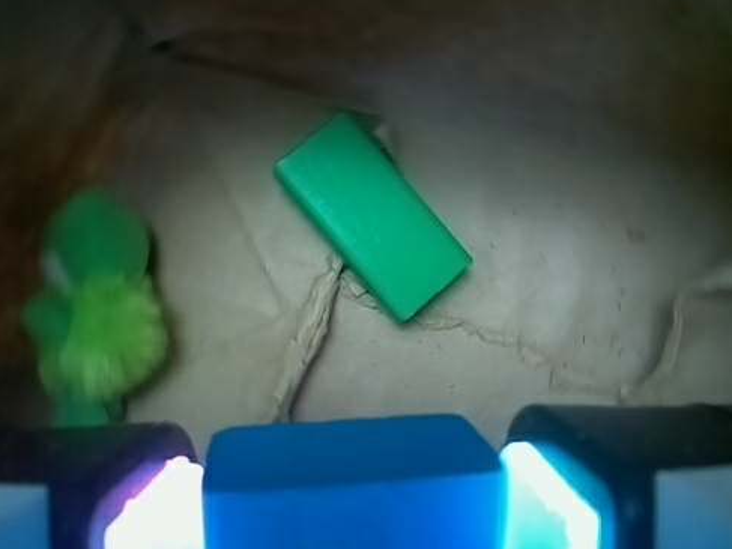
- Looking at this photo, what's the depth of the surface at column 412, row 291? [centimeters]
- I'd estimate 15.7 centimeters.
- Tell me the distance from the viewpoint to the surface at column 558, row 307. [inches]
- Maybe 6.7 inches.
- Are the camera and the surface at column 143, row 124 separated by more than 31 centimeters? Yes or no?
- no
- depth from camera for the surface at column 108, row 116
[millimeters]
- The surface at column 108, row 116 sits about 180 millimeters away.
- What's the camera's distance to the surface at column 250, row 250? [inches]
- I'd estimate 7.1 inches.
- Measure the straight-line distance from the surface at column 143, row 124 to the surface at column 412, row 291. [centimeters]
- About 12.1 centimeters.
